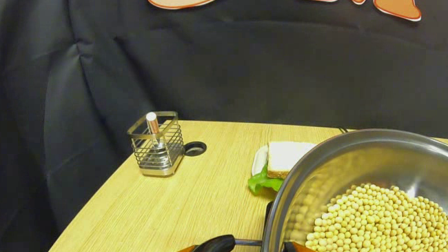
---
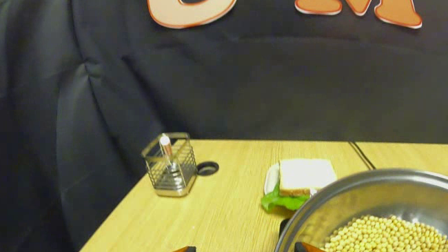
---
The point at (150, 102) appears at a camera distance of 66.2 cm.
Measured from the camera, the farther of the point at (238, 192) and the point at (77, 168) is the point at (77, 168).
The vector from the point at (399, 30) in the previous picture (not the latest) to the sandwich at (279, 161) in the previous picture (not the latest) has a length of 47.5 cm.
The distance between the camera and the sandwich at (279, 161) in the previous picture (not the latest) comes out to 33.7 cm.
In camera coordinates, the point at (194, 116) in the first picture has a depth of 64.2 cm.
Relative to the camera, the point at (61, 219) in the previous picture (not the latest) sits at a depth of 48.5 cm.
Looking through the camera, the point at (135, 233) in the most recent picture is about 30.0 cm away.
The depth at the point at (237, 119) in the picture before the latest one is 61.4 cm.
